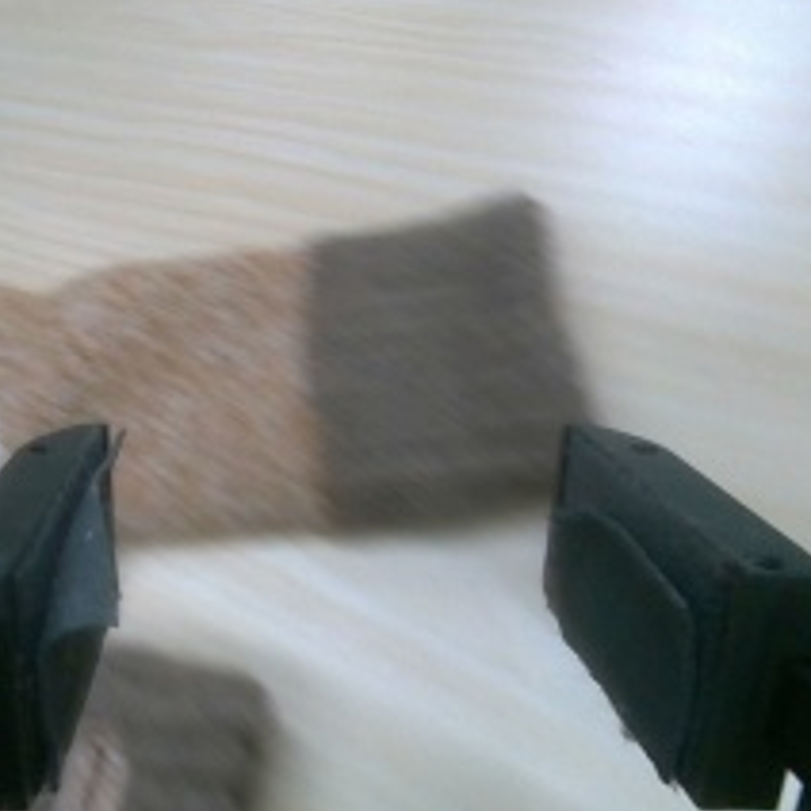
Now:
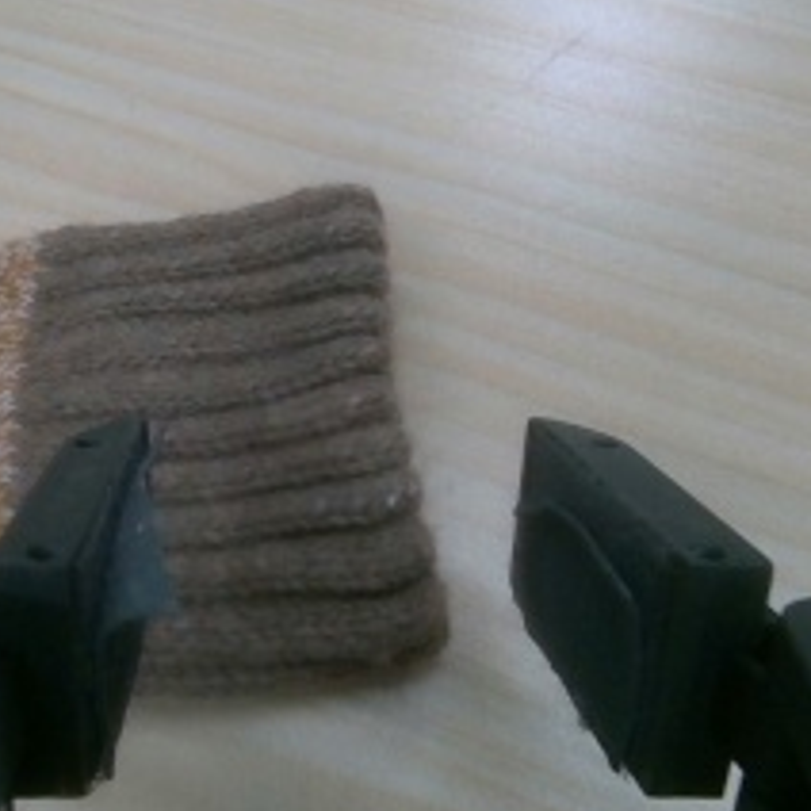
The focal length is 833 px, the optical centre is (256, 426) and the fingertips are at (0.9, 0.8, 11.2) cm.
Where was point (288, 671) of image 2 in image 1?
[506, 491]
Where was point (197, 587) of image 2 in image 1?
[446, 442]
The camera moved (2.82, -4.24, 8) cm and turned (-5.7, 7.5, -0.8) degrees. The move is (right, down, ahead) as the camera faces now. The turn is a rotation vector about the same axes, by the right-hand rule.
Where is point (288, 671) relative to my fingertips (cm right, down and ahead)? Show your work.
Match in image 1: (506, 491)
Lens distortion: small
Without the rotation = (506, 491) rotated by (5.7, -7.5, 0.8) degrees = (390, 410)
Shift in y = 410 - 671 = -261 px
Pixels from centre = 410 - 426 = -16 px
Depth = (focal length * move down - pixels from centre * move ahead) / shift = (833 * (-4.24) - (-16) * 8) / (-261) = (-3531.92 - (-128)) / (-261) = -3403.92 / (-261) = 13.0 cm
Right of the camera = (x - centre x) * depth / focal length = (288 - 256) * 13.0 / 833 = 0.5 cm
Down from the camera = (y - centre y) * depth / focal length = (671 - 426) * 13.0 / 833 = 3.8 cm
Offset = (right, down, depth) - fingertips = (0.5, 3.8, 13.0) - (0.9, 0.8, 11.2) = (-0.4, 3.0, 1.8) cm
Between the fingers? no
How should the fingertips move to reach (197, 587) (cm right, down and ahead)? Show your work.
Match in image 1: (446, 442)
Lens distortion: small
Without the rotation = (446, 442) rotated by (5.7, -7.5, 0.8) degrees = (335, 361)
Shift in y = 361 - 587 = -226 px
Pixels from centre = 361 - 426 = -65 px
Depth = (focal length * move down - pixels from centre * move ahead) / shift = (833 * (-4.24) - (-65) * 8) / (-226) = (-3531.92 - (-520)) / (-226) = -3011.92 / (-226) = 13.3 cm
Right of the camera = (x - centre x) * depth / focal length = (197 - 256) * 13.3 / 833 = -0.9 cm
Down from the camera = (y - centre y) * depth / focal length = (587 - 426) * 13.3 / 833 = 2.6 cm
Offset = (right, down, depth) - fingertips = (-0.9, 2.6, 13.3) - (0.9, 0.8, 11.2) = (-1.8, 1.8, 2.1) cm
Between the fingers? no
